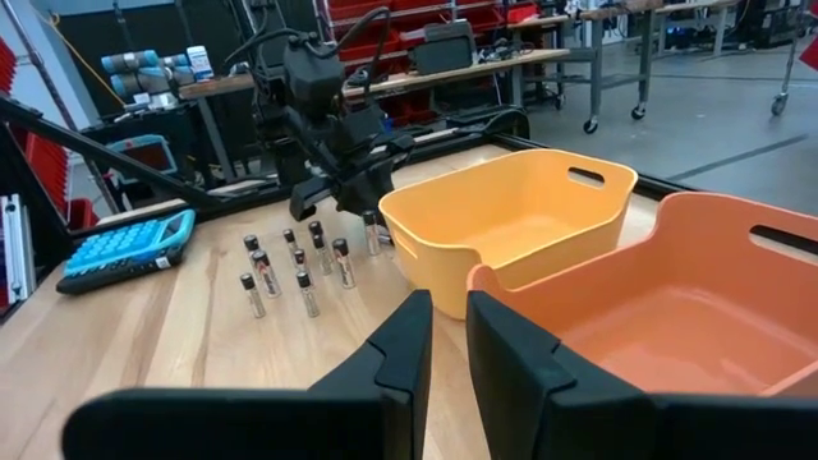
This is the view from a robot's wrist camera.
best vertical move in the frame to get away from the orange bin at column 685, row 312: up
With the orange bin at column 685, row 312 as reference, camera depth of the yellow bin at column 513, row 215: farther.
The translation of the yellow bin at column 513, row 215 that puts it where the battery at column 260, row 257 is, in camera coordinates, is 256 mm to the left, 43 mm down and 61 mm back.
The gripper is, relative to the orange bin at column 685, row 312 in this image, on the left.
